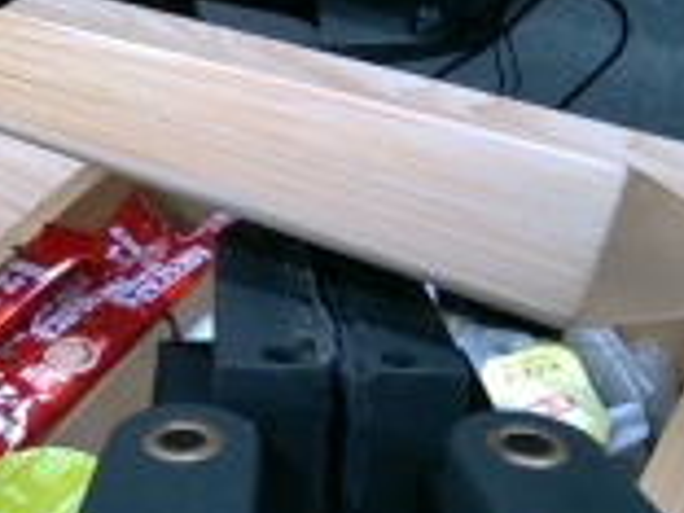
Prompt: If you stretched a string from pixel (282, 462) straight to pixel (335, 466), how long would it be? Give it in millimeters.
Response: 6 mm

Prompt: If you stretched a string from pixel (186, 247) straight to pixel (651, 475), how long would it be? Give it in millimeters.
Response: 159 mm

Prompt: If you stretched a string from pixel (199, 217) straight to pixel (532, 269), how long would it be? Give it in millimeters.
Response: 298 mm

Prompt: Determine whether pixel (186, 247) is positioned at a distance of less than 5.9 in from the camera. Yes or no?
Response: no

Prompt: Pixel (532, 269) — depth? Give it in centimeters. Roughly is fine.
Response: 7 cm

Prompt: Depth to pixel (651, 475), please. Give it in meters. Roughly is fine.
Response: 0.24 m

